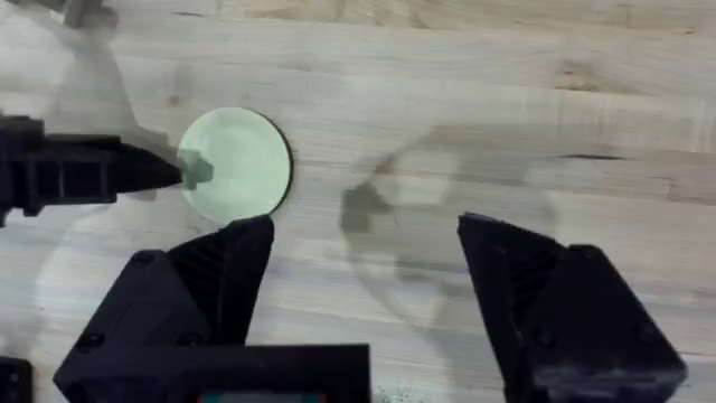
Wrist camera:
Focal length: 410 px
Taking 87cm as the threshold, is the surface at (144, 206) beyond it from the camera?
no
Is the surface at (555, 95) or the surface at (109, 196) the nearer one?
surface at (109, 196)
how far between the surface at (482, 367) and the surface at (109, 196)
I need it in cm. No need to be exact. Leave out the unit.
36
